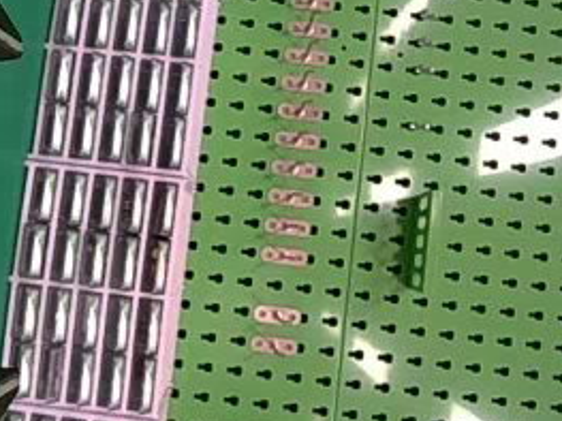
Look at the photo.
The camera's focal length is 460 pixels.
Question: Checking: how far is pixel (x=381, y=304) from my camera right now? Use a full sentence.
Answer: From the viewpoint of this photo, pixel (x=381, y=304) is 31.2 in away.

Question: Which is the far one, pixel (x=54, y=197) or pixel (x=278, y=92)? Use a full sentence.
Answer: Comparing pixel (x=278, y=92) and pixel (x=54, y=197), the more distant object is pixel (x=278, y=92).

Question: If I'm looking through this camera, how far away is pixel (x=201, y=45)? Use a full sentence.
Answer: The depth of pixel (x=201, y=45) is 26.6 in.

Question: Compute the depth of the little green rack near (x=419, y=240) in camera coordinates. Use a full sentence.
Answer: Measured from the camera, the little green rack near (x=419, y=240) is 30.1 in away.

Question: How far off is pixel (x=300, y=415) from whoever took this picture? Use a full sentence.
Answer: By my estimate, pixel (x=300, y=415) is 30.1 in from the camera.

